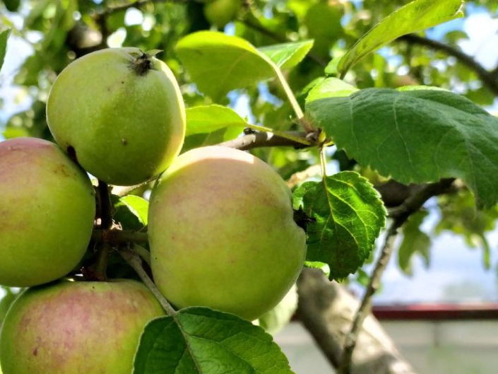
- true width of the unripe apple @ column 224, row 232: 5.3 cm
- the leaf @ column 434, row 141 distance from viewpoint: 28.2 cm
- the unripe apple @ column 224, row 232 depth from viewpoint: 30.2 cm
